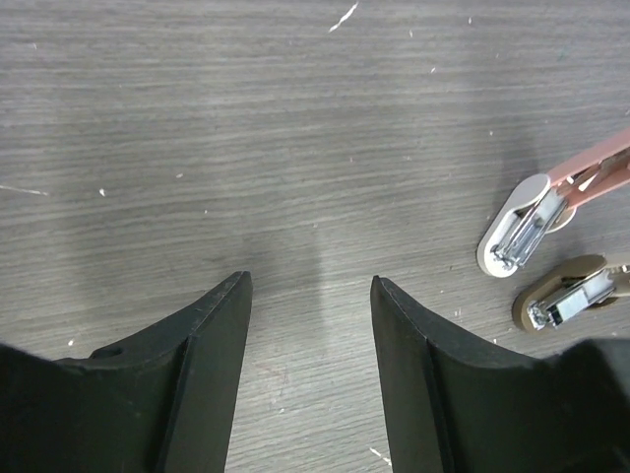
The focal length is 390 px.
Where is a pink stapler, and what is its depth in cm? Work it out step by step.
Location: (543, 202)
Opposite edges: (536, 174), (571, 218)
Size in pixels = sqrt((571 - 536)^2 + (218 - 174)^2) = 56 px
Actual size: about 3.4 cm
Distance from the camera = focal length * actual size / size in pixels = 390 * 3.4 / 56 = 23.7 cm
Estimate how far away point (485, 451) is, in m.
0.057
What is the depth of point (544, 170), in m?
0.252
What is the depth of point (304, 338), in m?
0.211
